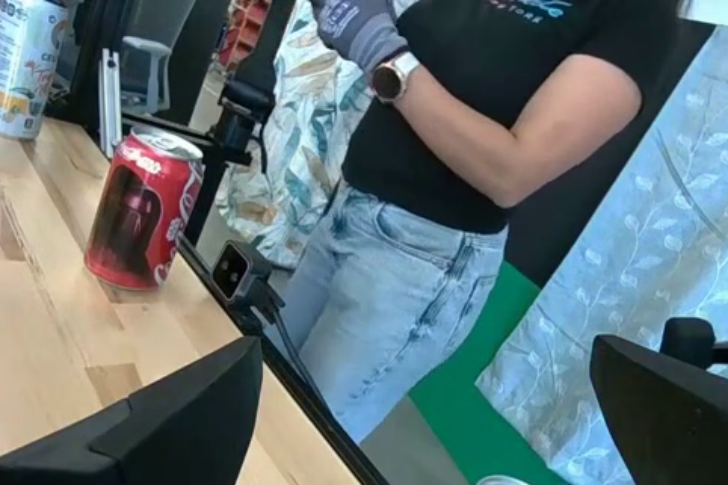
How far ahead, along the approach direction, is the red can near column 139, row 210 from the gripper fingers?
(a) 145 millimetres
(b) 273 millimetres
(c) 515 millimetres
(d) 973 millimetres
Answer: (b) 273 millimetres
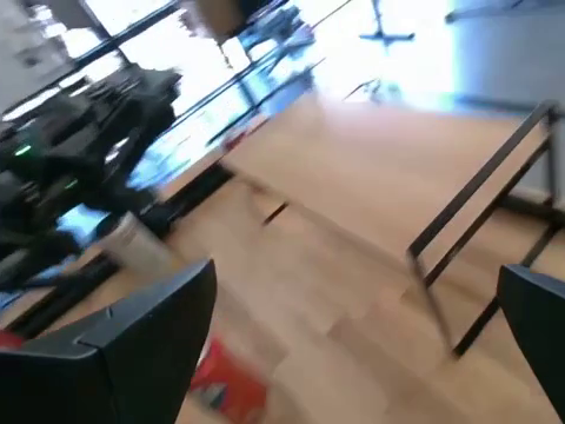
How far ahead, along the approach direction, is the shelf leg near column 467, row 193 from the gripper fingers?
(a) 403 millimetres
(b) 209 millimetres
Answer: (b) 209 millimetres
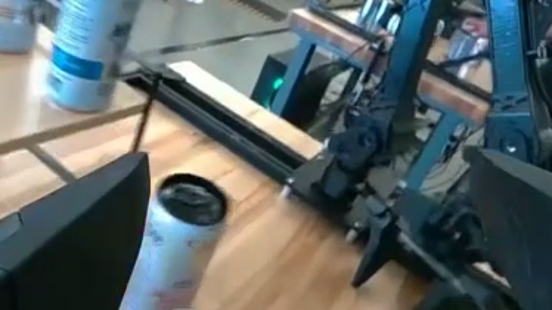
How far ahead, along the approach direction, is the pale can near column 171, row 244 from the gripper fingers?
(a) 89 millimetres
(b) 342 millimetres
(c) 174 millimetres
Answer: (c) 174 millimetres
